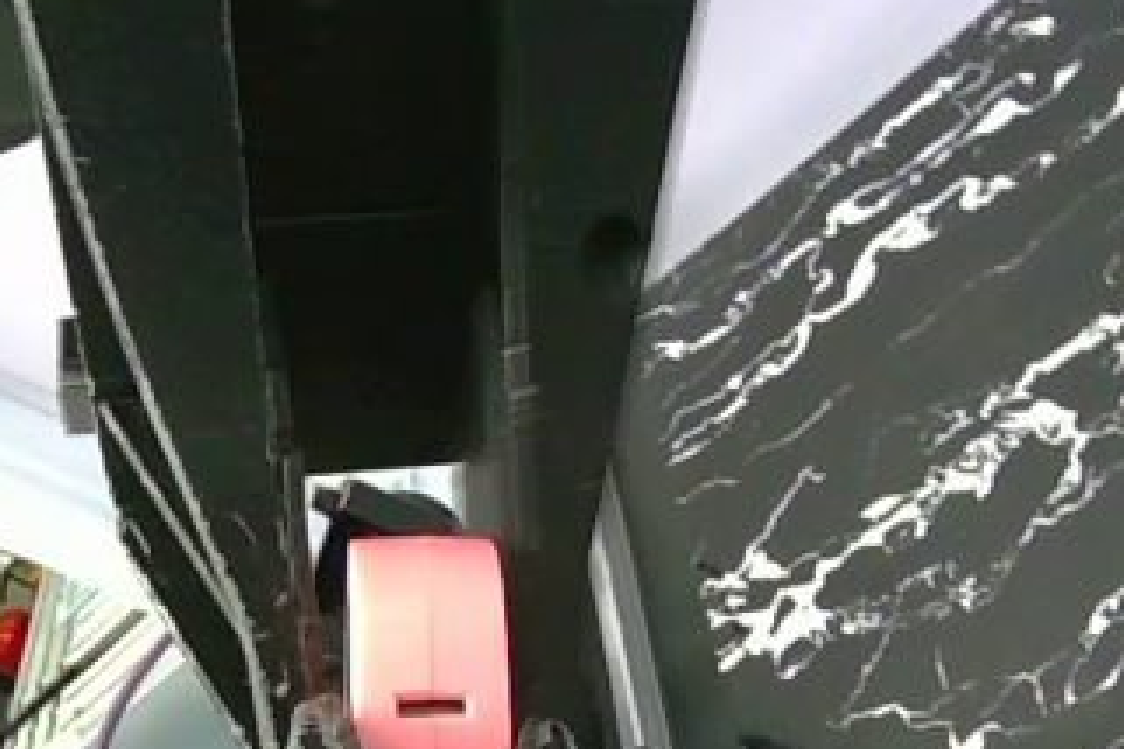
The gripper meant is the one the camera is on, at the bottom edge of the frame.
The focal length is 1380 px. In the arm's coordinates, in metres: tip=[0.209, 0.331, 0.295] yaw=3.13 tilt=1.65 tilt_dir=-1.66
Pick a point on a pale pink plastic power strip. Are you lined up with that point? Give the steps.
Pale pink plastic power strip: pixel (428, 610)
Spot straight below the gripper: (459, 742)
Error right in the picture ≈ 0.007 m (as if seen from straight overhead; perspective puts the point's pixel left of the landing spot)
Error up in the picture ≈ 0.007 m
Picture right, in the arm's axes = (cos(yaw), sin(yaw)) = (cos(3.13), sin(3.13)) = (-1.000, 0.012)
Picture up, in the arm's axes = (-sin(yaw), cos(yaw)) = (-0.012, -1.000)
Move = error right × picture right + error up × picture up = 0.007 × (-1.000, 0.012) + 0.007 × (-0.012, -1.000) = (-0.007, -0.007) m
Target = tip + move = (0.209, 0.331) + (-0.007, -0.007) = (0.202, 0.324) m
Length of the move = √((-0.007)² + (-0.007)²) = 0.010 m
Lined up (within 0.02 m)? 0.010 < 0.02, so yes
